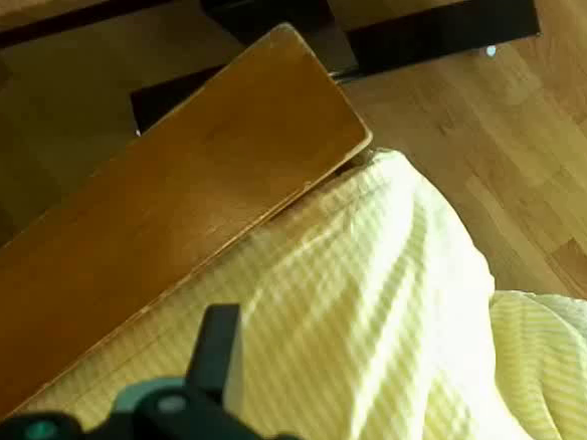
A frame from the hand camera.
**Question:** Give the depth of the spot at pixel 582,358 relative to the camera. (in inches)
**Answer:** 20.5 inches

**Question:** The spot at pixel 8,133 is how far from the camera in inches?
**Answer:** 51.5 inches

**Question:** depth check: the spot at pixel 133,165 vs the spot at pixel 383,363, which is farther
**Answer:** the spot at pixel 383,363

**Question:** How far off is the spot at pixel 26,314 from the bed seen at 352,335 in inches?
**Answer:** 7.0 inches

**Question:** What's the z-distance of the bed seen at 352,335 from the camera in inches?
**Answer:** 16.6 inches

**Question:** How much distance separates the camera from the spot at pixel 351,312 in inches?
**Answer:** 16.8 inches

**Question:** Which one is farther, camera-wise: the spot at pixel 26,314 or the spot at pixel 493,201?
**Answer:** the spot at pixel 493,201

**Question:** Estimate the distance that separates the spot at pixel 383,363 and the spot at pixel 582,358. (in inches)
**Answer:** 7.4 inches

